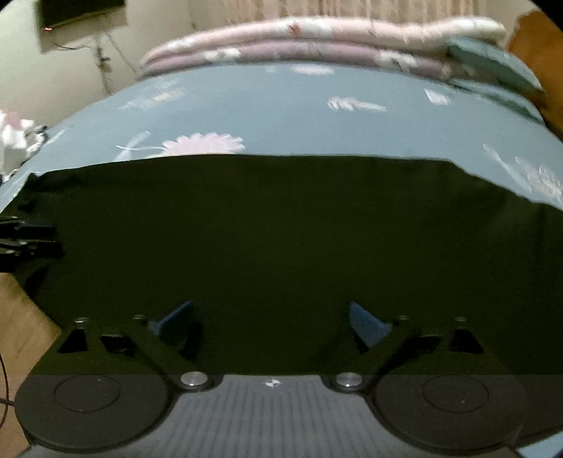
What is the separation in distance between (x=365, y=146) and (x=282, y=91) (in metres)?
0.317

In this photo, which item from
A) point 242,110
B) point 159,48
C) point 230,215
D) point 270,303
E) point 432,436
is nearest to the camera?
point 432,436

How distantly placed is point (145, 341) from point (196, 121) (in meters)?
0.442

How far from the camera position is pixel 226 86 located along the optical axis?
612 mm

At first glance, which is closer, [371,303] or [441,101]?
[371,303]

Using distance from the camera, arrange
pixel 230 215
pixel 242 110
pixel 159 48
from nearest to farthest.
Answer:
pixel 230 215 → pixel 242 110 → pixel 159 48

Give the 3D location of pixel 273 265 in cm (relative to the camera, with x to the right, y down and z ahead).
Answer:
(0.1, 1.6, 17.8)

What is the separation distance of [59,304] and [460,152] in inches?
20.12

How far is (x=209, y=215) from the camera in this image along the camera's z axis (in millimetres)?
218

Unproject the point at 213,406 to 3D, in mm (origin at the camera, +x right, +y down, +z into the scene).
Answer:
(-13, 36, 48)

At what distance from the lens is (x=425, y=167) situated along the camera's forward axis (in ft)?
0.748

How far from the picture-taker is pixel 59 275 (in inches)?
7.48

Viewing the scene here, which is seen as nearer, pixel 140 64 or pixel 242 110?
pixel 242 110

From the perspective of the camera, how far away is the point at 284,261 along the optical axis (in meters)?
0.179

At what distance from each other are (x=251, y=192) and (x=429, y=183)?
0.169 m

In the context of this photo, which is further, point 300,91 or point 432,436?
point 300,91

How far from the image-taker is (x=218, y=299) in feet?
0.495

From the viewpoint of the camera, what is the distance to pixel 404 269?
0.163 metres

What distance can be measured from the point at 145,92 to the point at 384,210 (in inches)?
37.37

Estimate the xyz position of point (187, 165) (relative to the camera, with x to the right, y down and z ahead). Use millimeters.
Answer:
(-92, -83, 267)

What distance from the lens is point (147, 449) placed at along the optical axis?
0.108ft

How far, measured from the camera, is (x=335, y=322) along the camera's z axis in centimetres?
13.5

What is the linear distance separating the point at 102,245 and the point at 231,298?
153 millimetres
